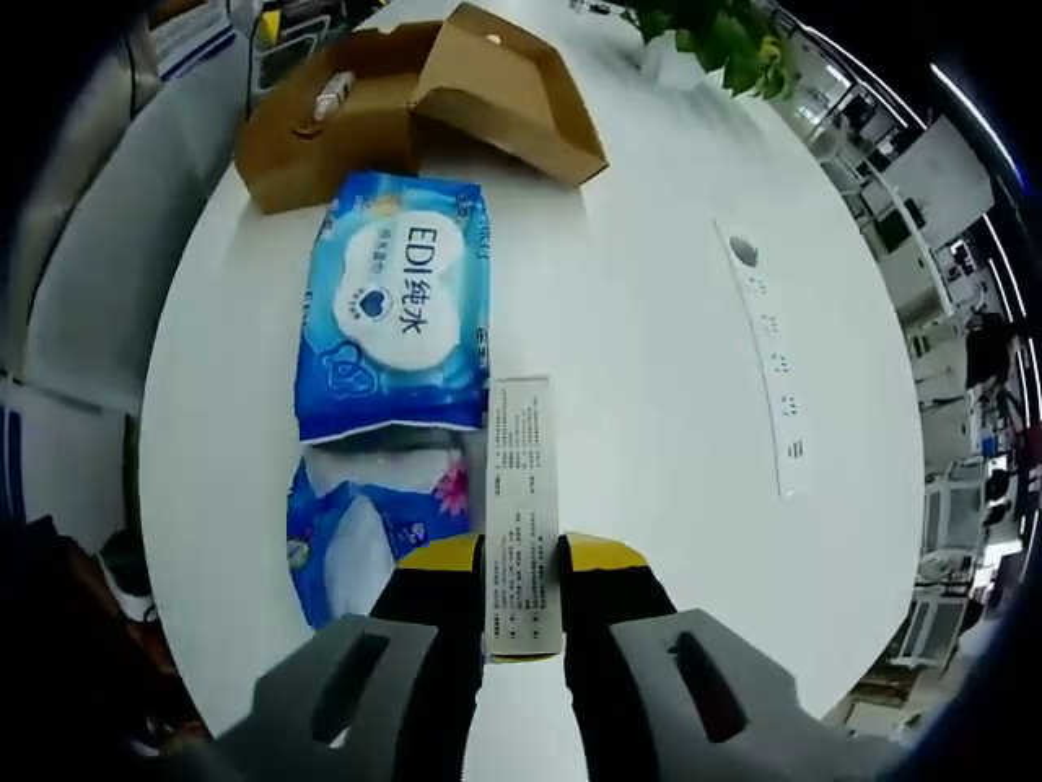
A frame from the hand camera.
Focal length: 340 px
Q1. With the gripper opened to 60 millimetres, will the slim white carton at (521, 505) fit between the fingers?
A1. Yes

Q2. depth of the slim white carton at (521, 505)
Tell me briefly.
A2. From the viewpoint of this photo, the slim white carton at (521, 505) is 120 millimetres away.

